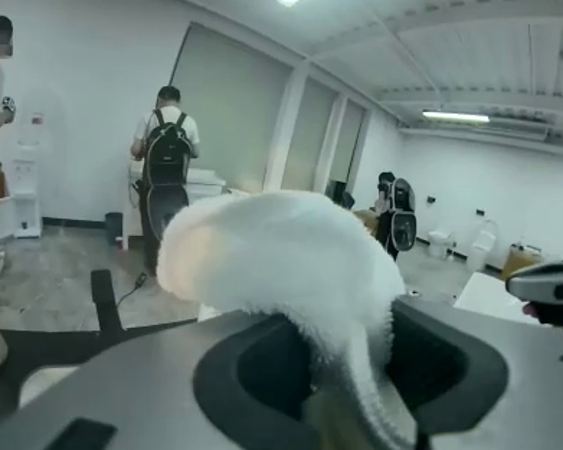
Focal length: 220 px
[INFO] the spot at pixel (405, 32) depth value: 1.33 m.
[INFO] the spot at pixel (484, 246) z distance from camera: 2.83 m.
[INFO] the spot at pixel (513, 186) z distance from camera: 2.46 m.
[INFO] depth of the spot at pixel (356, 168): 4.09 m.
